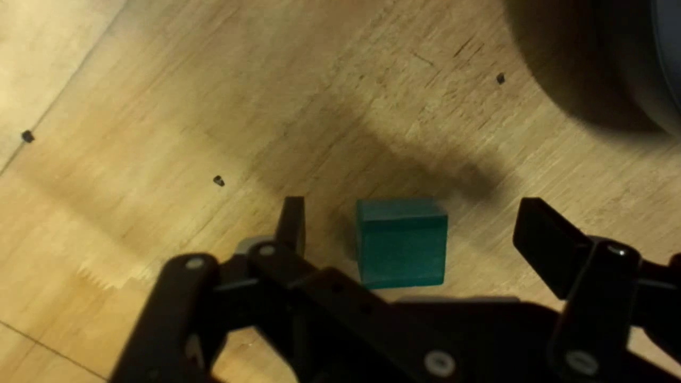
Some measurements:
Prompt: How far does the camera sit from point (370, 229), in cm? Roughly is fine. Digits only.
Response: 17

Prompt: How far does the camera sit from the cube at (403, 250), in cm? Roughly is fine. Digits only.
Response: 17

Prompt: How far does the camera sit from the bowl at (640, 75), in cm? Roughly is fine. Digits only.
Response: 15

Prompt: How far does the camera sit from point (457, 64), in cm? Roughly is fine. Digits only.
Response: 18

